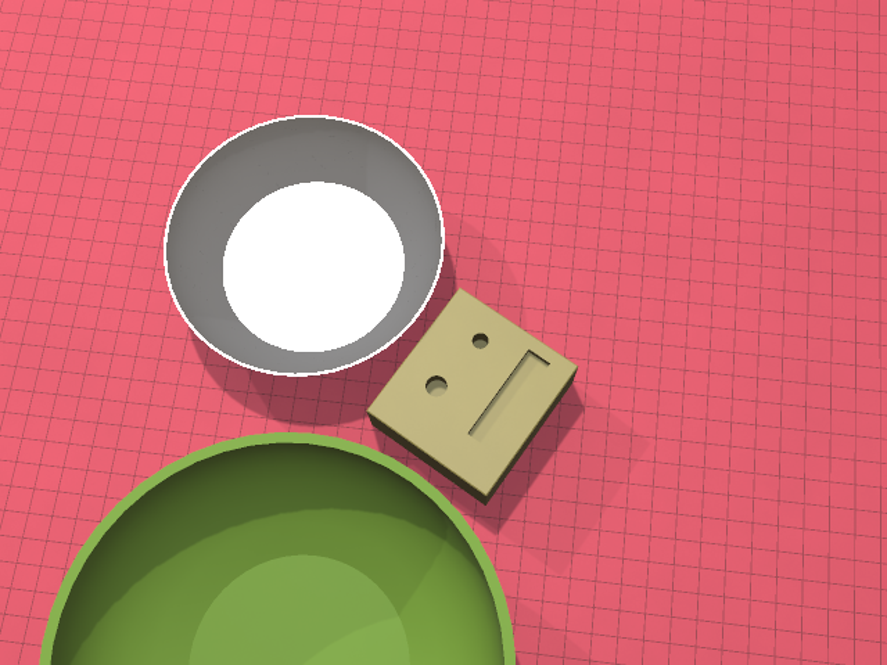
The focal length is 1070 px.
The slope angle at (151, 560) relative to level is 49°.
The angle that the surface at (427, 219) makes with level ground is 60°.
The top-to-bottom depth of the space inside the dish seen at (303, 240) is 3.0 centimetres.
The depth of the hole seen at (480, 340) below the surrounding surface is 1.0 centimetres.
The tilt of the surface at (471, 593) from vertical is 29°.
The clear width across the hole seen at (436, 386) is 0.9 centimetres.
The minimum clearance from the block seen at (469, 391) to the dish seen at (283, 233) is 0.7 centimetres.
